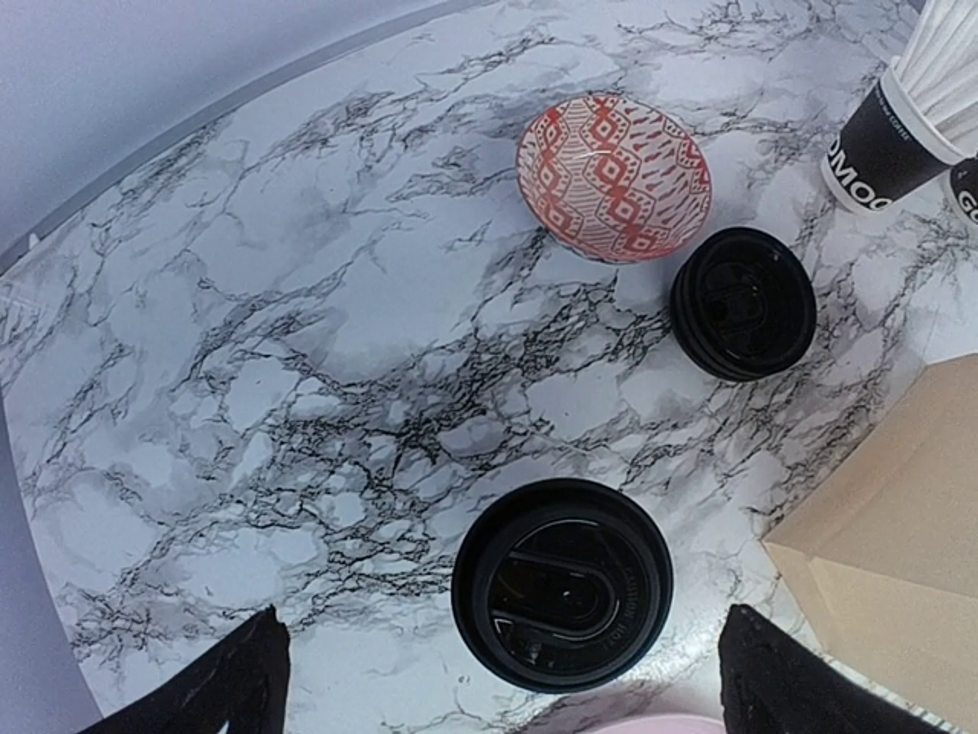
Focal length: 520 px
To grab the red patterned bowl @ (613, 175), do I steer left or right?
right
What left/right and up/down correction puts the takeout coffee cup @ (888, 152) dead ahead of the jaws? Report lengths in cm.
right 25.4 cm / up 11.7 cm
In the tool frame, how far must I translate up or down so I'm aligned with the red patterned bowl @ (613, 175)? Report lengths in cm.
up 7.6 cm
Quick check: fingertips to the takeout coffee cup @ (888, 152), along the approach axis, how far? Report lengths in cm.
22.7 cm
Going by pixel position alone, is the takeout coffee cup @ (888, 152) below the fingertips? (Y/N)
N
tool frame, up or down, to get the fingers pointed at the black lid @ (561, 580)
down
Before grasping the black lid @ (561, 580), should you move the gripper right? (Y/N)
Y
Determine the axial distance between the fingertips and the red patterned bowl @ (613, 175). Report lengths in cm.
29.1 cm
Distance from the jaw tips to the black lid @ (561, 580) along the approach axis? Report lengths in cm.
7.0 cm
